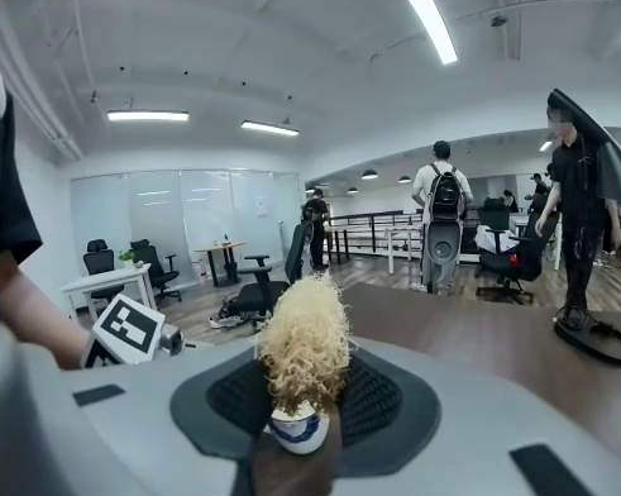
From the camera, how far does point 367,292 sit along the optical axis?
671 mm

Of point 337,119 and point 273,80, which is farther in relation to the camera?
point 337,119

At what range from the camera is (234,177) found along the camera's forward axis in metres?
4.06

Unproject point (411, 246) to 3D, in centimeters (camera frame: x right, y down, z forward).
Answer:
(206.9, -3.2, 361.4)

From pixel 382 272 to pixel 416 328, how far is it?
2860 millimetres

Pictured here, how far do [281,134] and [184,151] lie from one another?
2570mm

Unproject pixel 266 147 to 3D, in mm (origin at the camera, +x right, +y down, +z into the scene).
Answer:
(-1146, -2592, 4486)

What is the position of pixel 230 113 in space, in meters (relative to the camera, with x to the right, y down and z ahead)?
(-1.754, -2.948, 3.459)

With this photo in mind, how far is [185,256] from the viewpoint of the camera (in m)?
3.38

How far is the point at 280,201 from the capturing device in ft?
15.80

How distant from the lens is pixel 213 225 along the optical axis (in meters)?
3.77

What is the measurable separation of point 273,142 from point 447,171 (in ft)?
14.28

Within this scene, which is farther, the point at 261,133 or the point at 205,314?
the point at 261,133

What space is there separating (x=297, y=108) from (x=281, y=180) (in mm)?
1844

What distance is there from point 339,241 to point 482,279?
9.477 feet

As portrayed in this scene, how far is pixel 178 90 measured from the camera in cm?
238.2

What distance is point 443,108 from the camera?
7.932 feet

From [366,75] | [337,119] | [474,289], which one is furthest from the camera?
[337,119]

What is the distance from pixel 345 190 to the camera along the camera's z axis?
539.2cm

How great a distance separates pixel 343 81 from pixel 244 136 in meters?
2.59

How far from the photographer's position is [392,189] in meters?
4.67

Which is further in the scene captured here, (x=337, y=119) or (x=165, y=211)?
(x=337, y=119)

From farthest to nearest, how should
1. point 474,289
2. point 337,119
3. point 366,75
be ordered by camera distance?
point 337,119
point 366,75
point 474,289
